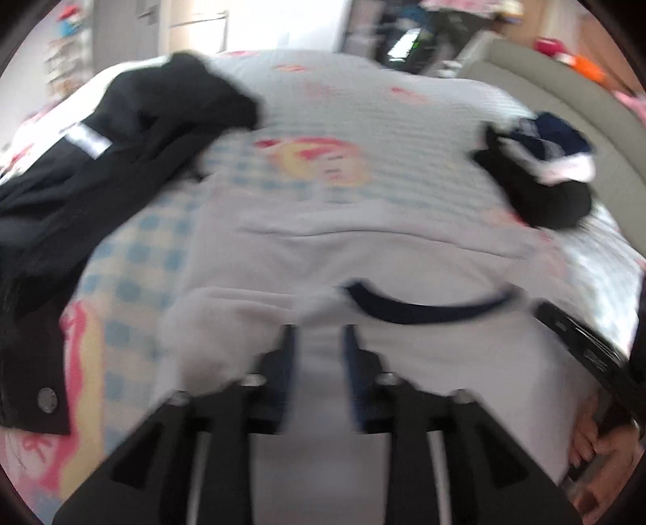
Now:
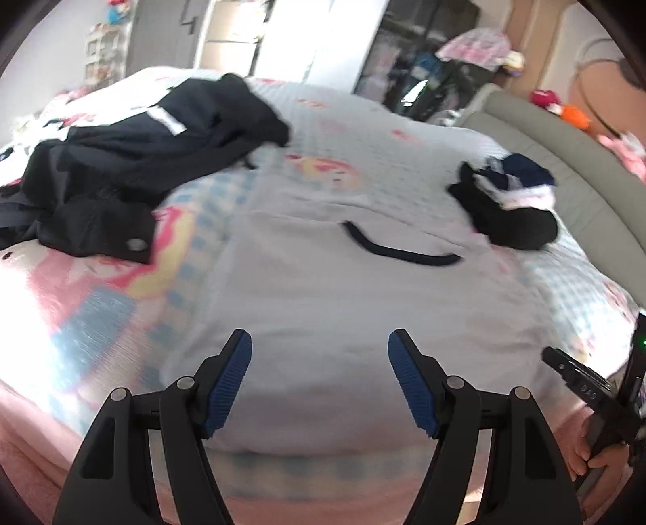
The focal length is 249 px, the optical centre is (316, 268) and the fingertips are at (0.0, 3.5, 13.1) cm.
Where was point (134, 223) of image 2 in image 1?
[36, 360]
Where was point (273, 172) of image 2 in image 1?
[231, 179]
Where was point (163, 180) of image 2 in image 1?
[75, 245]
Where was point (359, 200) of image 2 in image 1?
[369, 216]
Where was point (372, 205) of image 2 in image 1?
[388, 221]
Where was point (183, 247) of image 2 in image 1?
[97, 399]
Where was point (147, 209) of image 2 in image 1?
[53, 316]
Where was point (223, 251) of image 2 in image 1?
[156, 383]
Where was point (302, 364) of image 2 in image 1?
out of view
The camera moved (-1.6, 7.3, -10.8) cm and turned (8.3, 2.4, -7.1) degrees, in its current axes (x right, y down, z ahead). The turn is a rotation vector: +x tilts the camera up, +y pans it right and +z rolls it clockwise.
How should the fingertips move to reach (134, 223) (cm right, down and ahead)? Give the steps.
Match in image 1: (36, 360)
Lens distortion: too large to triangulate
Depth by eye ≈ 15.6 cm
Right of the camera ≈ -14.4 cm
Down from the camera ≈ -3.6 cm
Offset = (right, down, depth) − fingertips = (-14.4, -3.6, 15.6) − (0.0, 3.5, 13.1) = (-14.4, -7.1, 2.5) cm
Is that point where the fingertips would close? no
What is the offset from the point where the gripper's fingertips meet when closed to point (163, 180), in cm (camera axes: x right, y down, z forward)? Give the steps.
Match in image 1: (75, 245)
Lens distortion: too large to triangulate
Depth by eye ≈ 21.6 cm
Right of the camera ≈ -16.3 cm
Down from the camera ≈ -9.4 cm
Offset = (right, down, depth) − fingertips = (-16.3, -9.4, 21.6) − (0.0, 3.5, 13.1) = (-16.3, -12.9, 8.5) cm
Is that point where the fingertips would close? no
